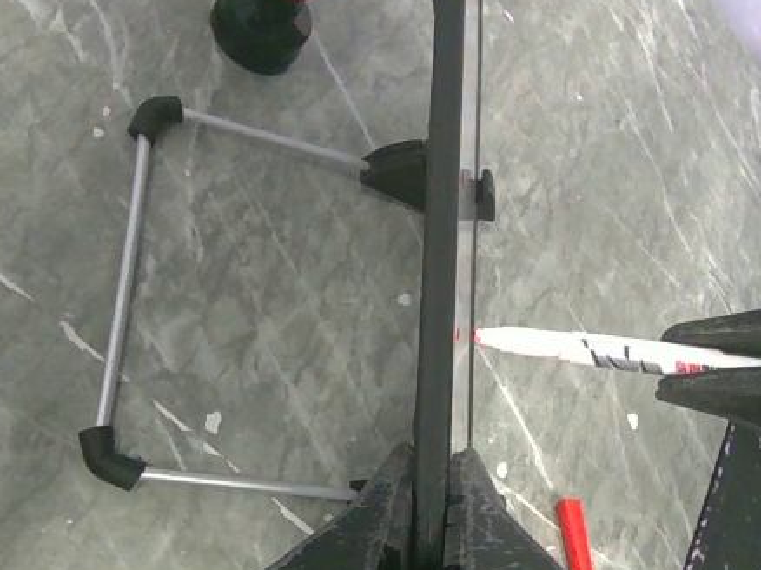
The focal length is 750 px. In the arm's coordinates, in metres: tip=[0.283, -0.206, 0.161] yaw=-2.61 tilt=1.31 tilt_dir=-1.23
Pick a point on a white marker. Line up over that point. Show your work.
White marker: pixel (582, 348)
Spot straight below the gripper: (196, 547)
Gap right in the picture ≈ 0.067 m
Gap up in the picture ≈ 0.051 m
Picture right, in the arm's axes = (cos(yaw), sin(yaw)) = (cos(-2.61), sin(-2.61)) = (-0.862, -0.507)
Picture up, in the arm's axes = (-sin(yaw), cos(yaw)) = (0.507, -0.862)
Move = gap right × picture right + gap up × picture up = 0.067 × (-0.862, -0.507) + 0.051 × (0.507, -0.862) = (-0.032, -0.078) m
New position = tip + move = (0.283, -0.206) + (-0.032, -0.078) = (0.251, -0.284) m
Distance to move = √((-0.032)² + (-0.078)²) = 0.084 m
Lined up before moving (within 0.02 m)? 0.084 ≥ 0.02, so no
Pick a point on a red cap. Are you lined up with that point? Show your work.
Red cap: pixel (572, 513)
Spot straight below the gripper: (196, 547)
Gap right in the picture ≈ 0.182 m
Gap up in the picture ≈ 0.033 m
Picture right, in the arm's axes = (cos(yaw), sin(yaw)) = (cos(-2.61), sin(-2.61)) = (-0.862, -0.507)
Picture up, in the arm's axes = (-sin(yaw), cos(yaw)) = (0.507, -0.862)
Move = gap right × picture right + gap up × picture up = 0.182 × (-0.862, -0.507) + 0.033 × (0.507, -0.862) = (-0.140, -0.121) m
New position = tip + move = (0.283, -0.206) + (-0.140, -0.121) = (0.143, -0.327) m
Distance to move = √((-0.140)² + (-0.121)²) = 0.185 m
Lined up (within 0.02 m)? 0.185 ≥ 0.02, so no
